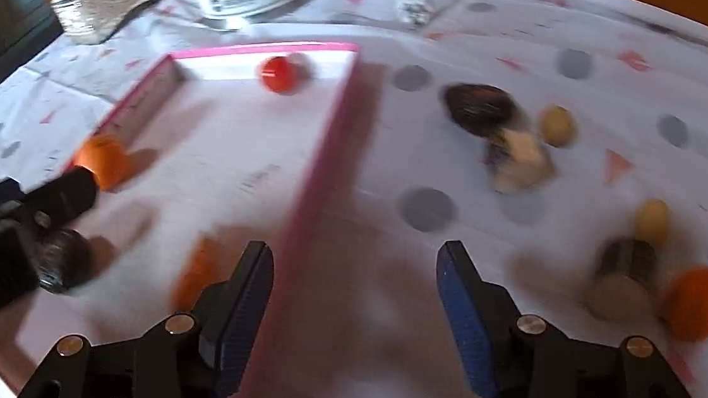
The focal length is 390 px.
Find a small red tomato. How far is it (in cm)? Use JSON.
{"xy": [280, 78], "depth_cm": 28.4}
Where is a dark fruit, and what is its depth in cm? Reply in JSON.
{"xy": [476, 107], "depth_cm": 22.5}
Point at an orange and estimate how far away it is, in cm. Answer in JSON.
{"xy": [101, 152], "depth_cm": 22.5}
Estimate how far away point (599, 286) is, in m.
0.140
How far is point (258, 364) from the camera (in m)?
0.150
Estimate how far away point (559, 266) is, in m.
0.170
